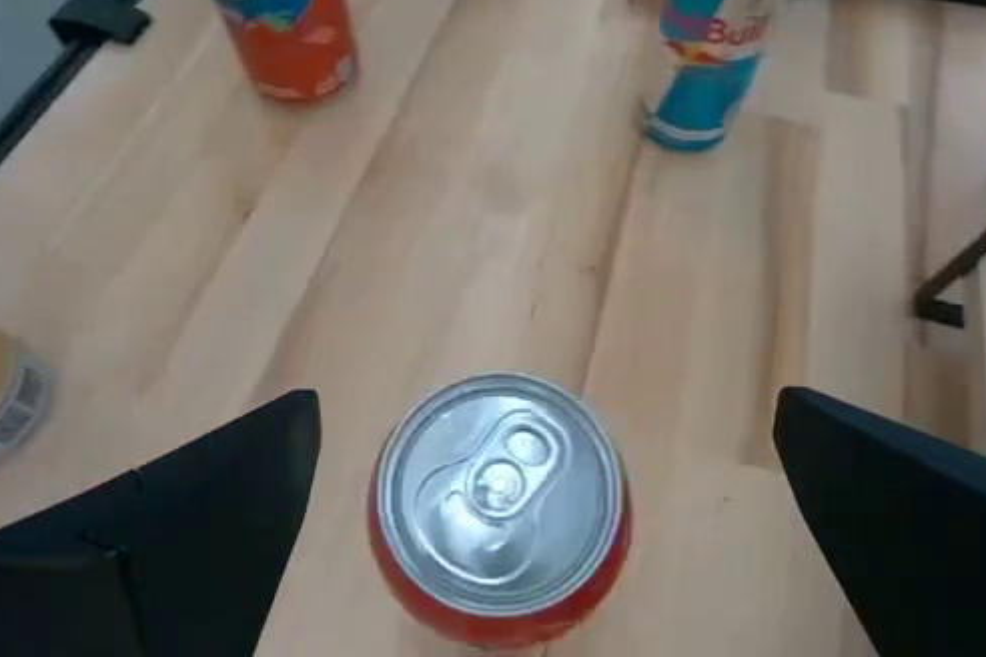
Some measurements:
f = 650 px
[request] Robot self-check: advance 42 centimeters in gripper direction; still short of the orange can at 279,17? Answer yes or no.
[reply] no
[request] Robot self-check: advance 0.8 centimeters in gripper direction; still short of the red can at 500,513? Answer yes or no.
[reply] yes
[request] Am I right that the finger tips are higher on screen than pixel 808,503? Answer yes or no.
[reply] Yes.
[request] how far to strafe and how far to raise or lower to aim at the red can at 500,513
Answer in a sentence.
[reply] For the TCP to aim directly at the red can at 500,513, the required in-plane correction is 1.0 centimeters to the left and 3.7 centimeters down.
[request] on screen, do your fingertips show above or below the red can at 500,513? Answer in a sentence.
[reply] The fingertips appear above the red can at 500,513 in the shot.
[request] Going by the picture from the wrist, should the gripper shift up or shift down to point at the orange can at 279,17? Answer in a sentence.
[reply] To line up on the orange can at 279,17, the camera view shows the gripper should go up.
